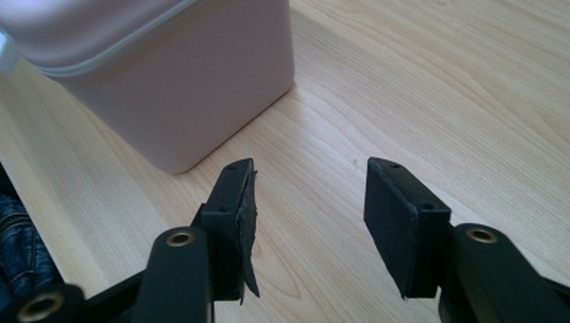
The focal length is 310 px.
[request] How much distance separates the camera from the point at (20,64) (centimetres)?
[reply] 34.4cm
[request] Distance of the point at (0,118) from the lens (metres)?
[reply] 0.310m
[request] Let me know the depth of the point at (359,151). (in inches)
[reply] 9.9in
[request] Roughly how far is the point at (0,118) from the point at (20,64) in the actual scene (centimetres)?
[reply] 7.2cm
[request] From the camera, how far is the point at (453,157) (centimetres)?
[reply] 24.2cm
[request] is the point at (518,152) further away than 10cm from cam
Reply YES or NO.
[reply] YES
